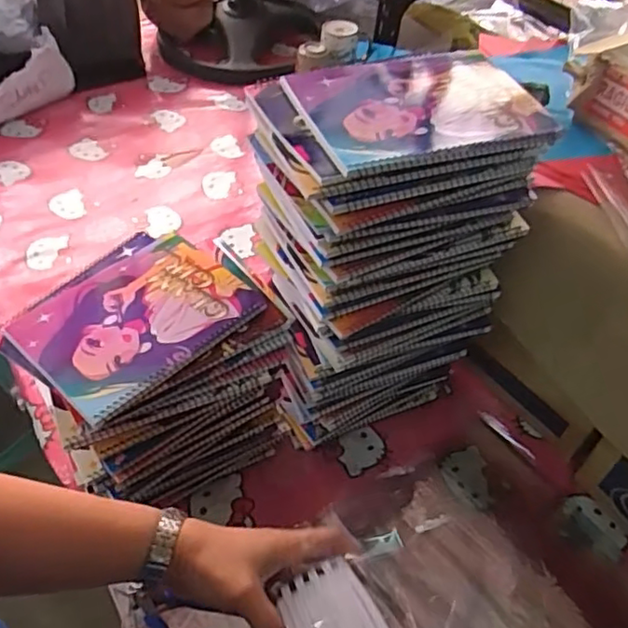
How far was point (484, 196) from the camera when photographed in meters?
0.530

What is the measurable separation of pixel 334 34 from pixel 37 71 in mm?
613

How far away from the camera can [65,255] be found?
37.14 inches

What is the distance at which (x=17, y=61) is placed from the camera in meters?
1.196

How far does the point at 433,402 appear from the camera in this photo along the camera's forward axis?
2.620 ft

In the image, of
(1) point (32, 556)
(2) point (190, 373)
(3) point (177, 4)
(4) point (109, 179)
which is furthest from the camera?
(3) point (177, 4)

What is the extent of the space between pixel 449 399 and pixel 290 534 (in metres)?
0.413

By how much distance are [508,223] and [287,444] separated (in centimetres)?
36.2

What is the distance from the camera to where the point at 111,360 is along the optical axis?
54.0cm

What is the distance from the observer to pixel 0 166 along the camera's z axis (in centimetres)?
109.3

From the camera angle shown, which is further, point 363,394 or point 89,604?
point 89,604

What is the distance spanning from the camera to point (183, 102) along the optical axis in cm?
128.7

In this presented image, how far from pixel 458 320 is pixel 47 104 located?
3.146 feet

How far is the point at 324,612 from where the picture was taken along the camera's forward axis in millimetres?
420

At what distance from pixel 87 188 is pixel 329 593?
2.859 feet

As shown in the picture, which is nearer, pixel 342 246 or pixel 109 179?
pixel 342 246

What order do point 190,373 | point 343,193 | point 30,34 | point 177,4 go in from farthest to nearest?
point 177,4, point 30,34, point 190,373, point 343,193

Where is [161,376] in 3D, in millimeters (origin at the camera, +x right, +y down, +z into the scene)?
(-135, 56, 534)

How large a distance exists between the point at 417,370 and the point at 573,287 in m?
0.196

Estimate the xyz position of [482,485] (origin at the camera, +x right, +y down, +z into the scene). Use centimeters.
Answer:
(20.0, 20.5, 72.3)

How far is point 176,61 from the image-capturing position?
1.417 meters

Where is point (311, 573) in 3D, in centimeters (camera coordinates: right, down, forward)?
(-0.2, 18.6, 43.1)
